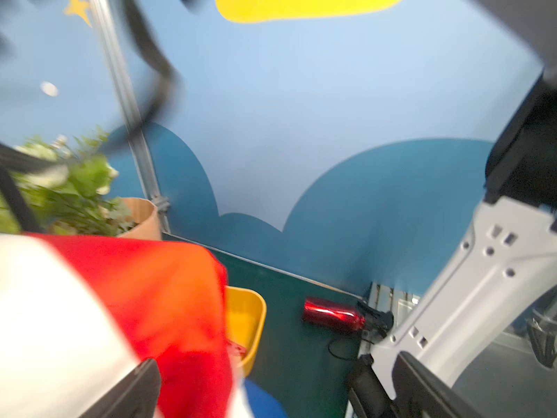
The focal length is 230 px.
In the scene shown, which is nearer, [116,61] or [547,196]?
[547,196]

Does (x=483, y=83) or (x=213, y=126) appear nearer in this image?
(x=483, y=83)

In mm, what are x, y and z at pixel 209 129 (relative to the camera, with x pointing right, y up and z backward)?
(-168, 177, -571)

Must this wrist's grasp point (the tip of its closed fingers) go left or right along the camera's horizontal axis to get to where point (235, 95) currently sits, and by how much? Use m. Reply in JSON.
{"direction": "left", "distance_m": 0.091}

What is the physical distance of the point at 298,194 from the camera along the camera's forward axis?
1.783 feet

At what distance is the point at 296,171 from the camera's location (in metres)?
0.53

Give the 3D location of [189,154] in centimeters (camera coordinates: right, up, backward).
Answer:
(-23.5, 13.0, -62.1)

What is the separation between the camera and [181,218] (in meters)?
0.72

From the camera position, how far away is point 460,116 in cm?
38.8

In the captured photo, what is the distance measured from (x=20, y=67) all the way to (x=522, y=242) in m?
0.80

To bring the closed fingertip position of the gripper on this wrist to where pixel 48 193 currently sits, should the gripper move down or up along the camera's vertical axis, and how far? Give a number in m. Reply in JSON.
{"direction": "up", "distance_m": 0.078}

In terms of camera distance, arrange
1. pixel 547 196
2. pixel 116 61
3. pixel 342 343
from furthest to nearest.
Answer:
pixel 116 61
pixel 342 343
pixel 547 196

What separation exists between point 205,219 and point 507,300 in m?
0.64

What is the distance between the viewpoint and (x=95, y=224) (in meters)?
0.42

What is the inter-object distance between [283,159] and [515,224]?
1.305 feet

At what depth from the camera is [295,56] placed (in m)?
0.44

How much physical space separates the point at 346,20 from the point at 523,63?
9.92 inches

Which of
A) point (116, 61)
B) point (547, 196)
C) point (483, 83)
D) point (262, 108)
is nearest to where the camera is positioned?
point (547, 196)

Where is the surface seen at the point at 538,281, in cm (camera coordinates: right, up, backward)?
(19.1, -5.0, -17.3)

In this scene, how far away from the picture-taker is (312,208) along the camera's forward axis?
1.781 feet

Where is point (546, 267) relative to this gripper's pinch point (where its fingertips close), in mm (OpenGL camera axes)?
(193, 18, -77)

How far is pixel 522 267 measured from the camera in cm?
17.7

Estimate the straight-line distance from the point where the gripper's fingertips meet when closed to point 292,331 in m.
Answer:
0.40

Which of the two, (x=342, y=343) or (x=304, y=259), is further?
(x=304, y=259)

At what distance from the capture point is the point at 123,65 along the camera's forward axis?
0.60m

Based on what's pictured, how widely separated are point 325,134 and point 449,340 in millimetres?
368

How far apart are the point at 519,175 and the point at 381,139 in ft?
0.88
